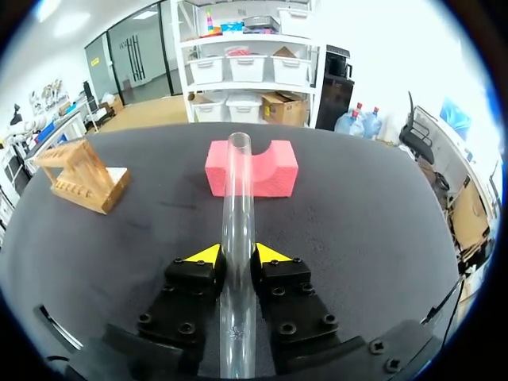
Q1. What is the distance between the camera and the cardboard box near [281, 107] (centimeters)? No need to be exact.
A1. Roughly 124 centimetres.

